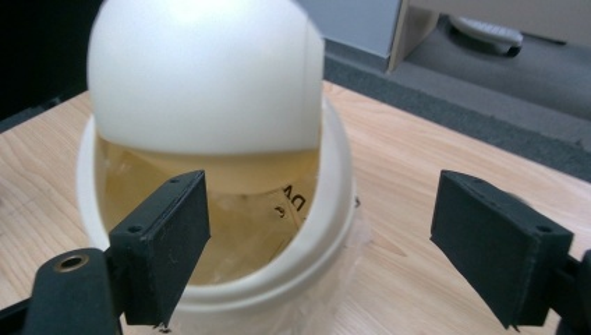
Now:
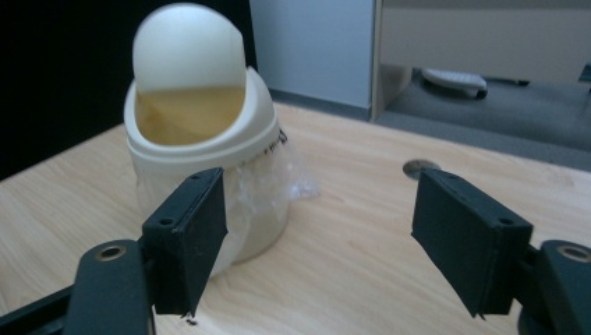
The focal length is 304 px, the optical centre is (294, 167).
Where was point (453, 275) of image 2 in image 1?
on the gripper
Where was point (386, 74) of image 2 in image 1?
[413, 18]
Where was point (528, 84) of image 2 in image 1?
[565, 44]
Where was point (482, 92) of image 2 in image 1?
[515, 49]
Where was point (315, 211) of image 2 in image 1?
[369, 270]
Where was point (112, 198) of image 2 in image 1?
hidden
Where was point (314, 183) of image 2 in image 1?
[364, 219]
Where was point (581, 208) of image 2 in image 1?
out of view
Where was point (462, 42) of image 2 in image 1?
out of view
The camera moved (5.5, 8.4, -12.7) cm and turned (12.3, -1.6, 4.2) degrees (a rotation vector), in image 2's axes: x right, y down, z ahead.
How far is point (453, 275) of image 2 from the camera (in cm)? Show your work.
In image 1: it moves with the camera, so can't triangulate
Estimated depth ≈ 7.7 cm
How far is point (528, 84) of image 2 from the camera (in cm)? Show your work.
In image 1: (565, 44)
Lens distortion: small
Corrected for the turn = (565, 44) rotated by (-12.3, 1.6, -4.2) degrees = (555, 94)
Shift in x = 555 - 528 = 27 px
Pixels from centre = 555 - 294 = 261 px
Depth = (focal length × move right - pixels from centre × move ahead) / shift = (304 × 5.5 - 261 × (-12.7)) / 27 = (1672 - (-3314.7)) / 27 = 4986.7 / 27 = 184.7 cm
